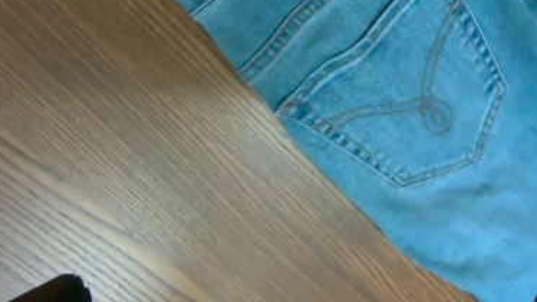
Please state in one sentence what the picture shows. The picture shows part of a denim garment with a decoratively stitched pocket lying on a wood-grain surface, with a small dark object at the lower-left edge.
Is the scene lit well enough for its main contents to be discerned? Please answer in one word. Yes
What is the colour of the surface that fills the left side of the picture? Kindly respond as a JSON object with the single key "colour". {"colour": "brown"}
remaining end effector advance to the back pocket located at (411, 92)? 228 millimeters
